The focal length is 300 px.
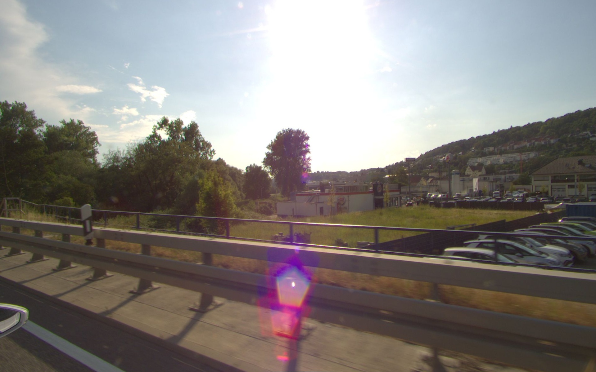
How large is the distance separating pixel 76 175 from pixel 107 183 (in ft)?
27.2

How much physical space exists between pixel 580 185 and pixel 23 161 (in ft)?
382

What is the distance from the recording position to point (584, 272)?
14737 mm

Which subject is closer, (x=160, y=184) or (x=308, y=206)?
(x=308, y=206)

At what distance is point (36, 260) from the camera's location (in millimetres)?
6372

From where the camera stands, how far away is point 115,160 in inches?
2876

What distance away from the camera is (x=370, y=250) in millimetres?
13119

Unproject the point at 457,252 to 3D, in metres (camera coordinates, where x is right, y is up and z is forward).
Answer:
(7.16, -2.65, 13.72)

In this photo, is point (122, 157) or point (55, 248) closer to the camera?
point (55, 248)

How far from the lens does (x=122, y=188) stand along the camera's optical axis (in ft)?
250

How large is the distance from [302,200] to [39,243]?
194 ft

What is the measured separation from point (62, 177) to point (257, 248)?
62487mm

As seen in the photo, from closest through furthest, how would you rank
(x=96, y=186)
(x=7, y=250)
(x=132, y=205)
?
(x=7, y=250)
(x=96, y=186)
(x=132, y=205)

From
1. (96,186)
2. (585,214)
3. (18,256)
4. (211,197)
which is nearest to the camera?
(18,256)

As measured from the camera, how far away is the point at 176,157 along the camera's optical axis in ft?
232

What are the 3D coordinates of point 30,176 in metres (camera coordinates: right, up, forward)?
(-42.87, 2.33, 48.83)

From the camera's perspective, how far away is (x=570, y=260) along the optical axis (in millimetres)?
14715

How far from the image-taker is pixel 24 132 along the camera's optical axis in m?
49.1

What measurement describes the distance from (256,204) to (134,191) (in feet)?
111

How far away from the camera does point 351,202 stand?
57.9 meters

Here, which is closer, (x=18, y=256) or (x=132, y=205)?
(x=18, y=256)

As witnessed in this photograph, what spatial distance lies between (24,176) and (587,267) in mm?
68484

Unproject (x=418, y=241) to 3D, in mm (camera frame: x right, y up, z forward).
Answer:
(6090, -2453, 15413)
